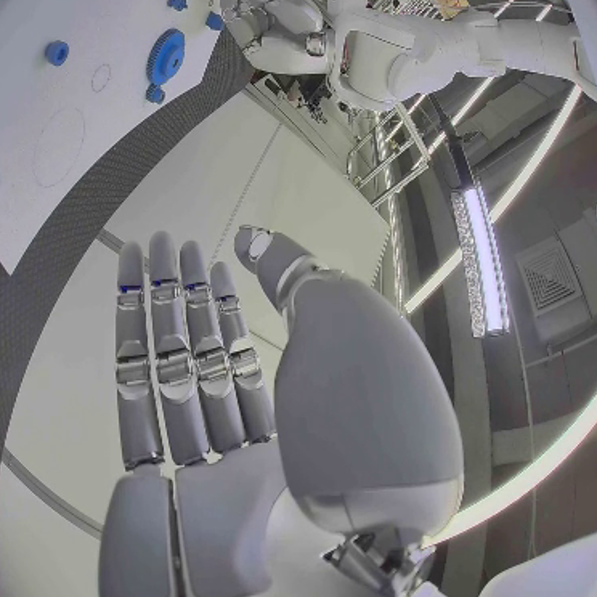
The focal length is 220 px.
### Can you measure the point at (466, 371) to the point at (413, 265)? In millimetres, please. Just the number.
1252

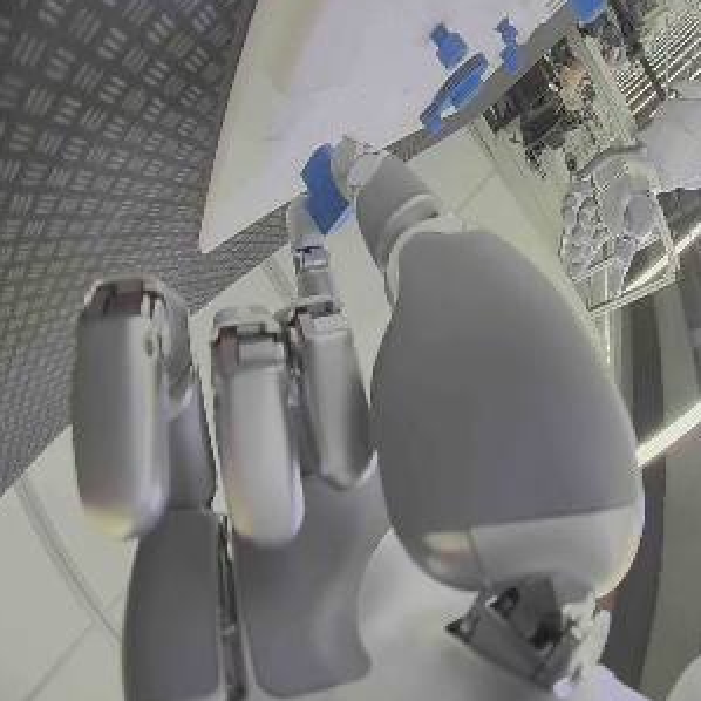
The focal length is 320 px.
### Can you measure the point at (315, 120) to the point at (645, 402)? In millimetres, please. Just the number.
3002

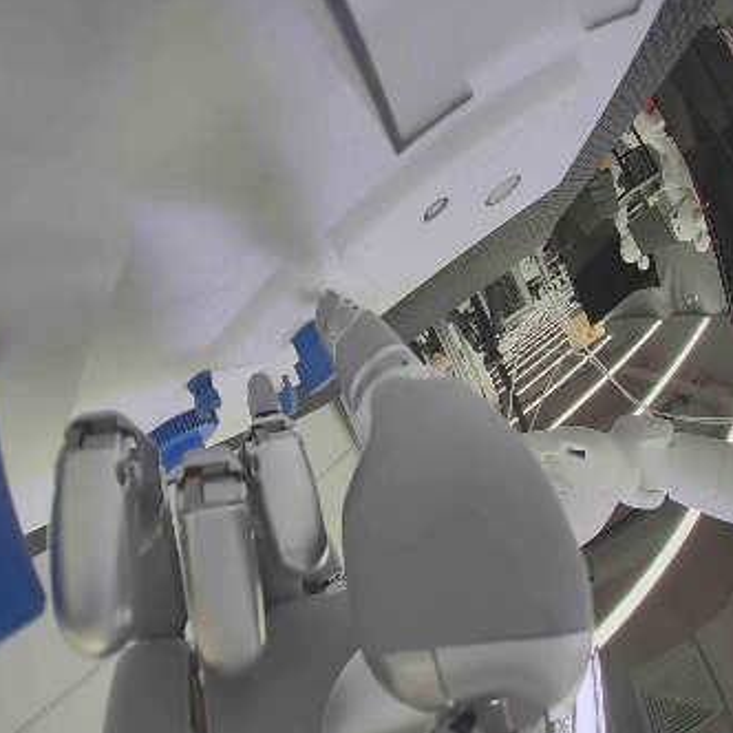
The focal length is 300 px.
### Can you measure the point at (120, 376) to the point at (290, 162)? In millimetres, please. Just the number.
87

